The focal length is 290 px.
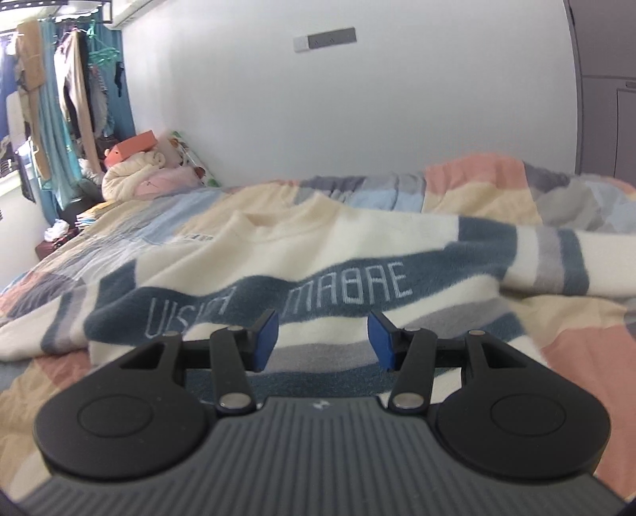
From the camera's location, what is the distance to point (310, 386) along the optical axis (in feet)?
0.683

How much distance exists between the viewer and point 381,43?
124.1 cm

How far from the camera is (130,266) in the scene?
400mm

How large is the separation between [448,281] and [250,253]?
261mm

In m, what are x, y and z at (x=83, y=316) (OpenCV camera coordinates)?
(-0.348, 0.106, 0.317)

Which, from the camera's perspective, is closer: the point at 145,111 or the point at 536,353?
the point at 536,353

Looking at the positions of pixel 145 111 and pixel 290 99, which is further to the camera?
pixel 145 111

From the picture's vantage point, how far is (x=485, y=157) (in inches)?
21.91

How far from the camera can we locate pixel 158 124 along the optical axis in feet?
6.034

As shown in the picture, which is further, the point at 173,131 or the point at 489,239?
the point at 173,131

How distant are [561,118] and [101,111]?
102.45 inches

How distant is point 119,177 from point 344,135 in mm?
1449

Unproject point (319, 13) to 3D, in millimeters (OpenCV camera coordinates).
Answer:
(-14, -1245, 1230)

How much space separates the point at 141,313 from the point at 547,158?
181.9 centimetres

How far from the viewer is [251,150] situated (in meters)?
1.738

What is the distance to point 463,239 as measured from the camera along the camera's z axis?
0.340 m

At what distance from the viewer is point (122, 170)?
61.79 inches
